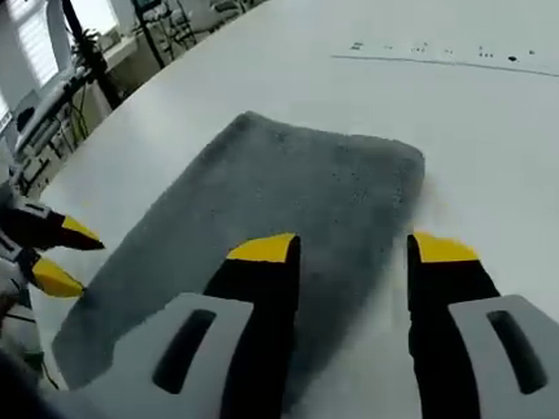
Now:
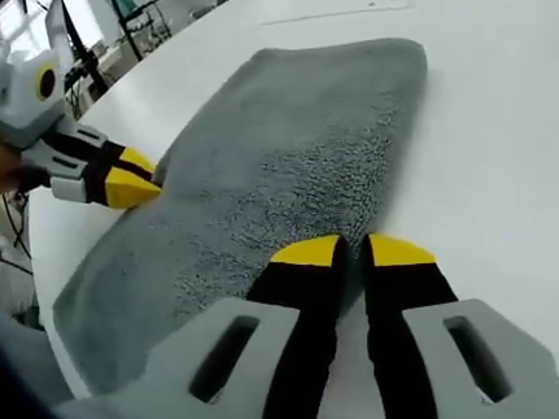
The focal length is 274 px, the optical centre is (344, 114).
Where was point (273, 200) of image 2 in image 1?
out of view
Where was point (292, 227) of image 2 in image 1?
out of view
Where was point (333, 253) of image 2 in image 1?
on the gripper
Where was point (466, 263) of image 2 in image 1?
out of view
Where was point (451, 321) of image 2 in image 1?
on the gripper
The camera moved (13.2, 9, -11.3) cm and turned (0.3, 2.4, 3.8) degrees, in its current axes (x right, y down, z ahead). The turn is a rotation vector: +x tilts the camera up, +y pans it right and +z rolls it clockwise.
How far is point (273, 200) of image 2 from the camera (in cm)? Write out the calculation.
Same point in image 1: out of view, so can't triangulate
Depth by eye ≈ 13.6 cm
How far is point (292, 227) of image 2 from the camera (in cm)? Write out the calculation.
Same point in image 1: out of view, so can't triangulate
Depth by eye ≈ 12.2 cm
